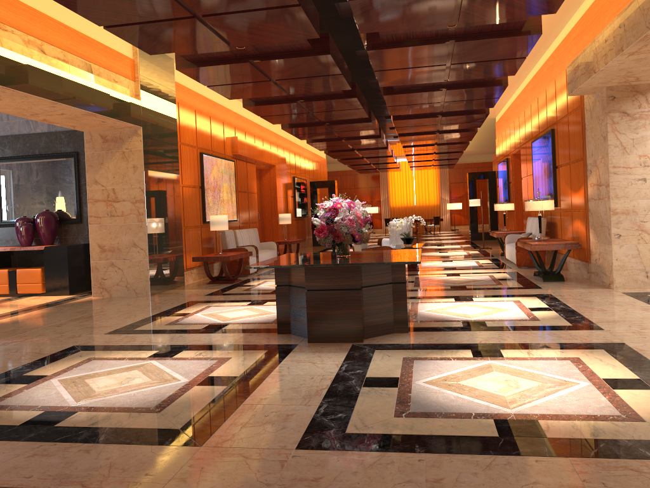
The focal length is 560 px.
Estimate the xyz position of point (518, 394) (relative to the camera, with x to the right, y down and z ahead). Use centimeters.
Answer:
(122, 109, 355)

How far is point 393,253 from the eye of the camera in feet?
19.7

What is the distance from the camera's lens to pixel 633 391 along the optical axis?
11.5ft

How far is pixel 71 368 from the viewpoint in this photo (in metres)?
4.71

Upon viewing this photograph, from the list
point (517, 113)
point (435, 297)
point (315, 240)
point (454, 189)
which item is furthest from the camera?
point (454, 189)

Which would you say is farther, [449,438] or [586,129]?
[586,129]

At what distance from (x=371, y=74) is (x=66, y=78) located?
6.64m

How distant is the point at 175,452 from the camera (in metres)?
2.90

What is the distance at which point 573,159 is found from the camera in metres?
9.17

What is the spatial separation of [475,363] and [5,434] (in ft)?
10.5

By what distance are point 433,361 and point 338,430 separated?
152 cm

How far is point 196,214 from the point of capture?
11.2m

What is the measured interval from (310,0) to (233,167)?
25.0 feet

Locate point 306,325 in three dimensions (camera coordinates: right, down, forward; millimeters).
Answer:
(-175, 998, 5426)

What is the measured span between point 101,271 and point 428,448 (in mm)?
7706

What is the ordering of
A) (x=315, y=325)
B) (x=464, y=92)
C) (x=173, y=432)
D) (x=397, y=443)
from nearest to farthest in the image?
1. (x=397, y=443)
2. (x=173, y=432)
3. (x=315, y=325)
4. (x=464, y=92)

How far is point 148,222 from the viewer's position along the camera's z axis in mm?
9170

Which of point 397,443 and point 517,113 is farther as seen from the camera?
point 517,113

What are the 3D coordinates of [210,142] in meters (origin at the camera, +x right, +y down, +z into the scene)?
(-2.47, -1.71, 12.13)

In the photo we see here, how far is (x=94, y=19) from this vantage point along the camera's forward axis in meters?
5.73

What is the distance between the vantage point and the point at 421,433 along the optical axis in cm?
299

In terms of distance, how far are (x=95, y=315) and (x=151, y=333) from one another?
183 cm
